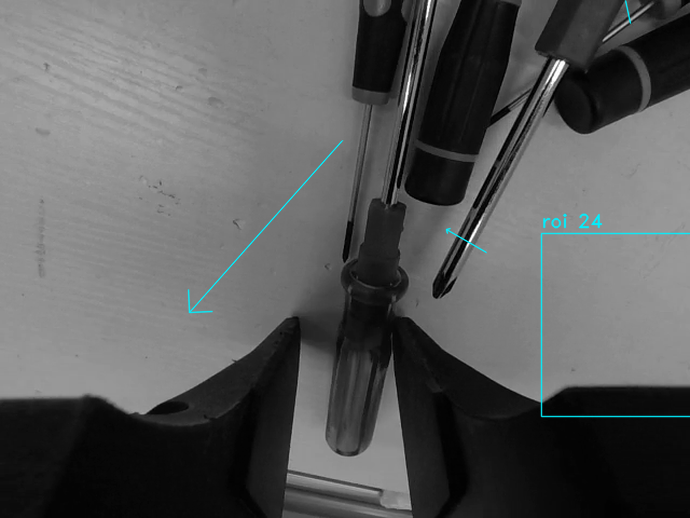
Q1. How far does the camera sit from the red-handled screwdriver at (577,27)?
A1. 9.1 cm

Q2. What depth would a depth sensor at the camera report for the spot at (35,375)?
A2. 16.1 cm

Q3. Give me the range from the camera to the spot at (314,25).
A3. 10.4 cm

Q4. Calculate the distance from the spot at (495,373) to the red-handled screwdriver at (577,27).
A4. 11.9 cm

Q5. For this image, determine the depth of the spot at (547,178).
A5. 12.4 cm

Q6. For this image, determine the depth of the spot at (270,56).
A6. 10.7 cm

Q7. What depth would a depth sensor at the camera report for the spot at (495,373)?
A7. 16.3 cm

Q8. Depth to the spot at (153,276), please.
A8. 14.0 cm

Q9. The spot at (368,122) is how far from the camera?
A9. 11.4 cm

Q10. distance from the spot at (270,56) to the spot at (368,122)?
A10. 3.0 cm

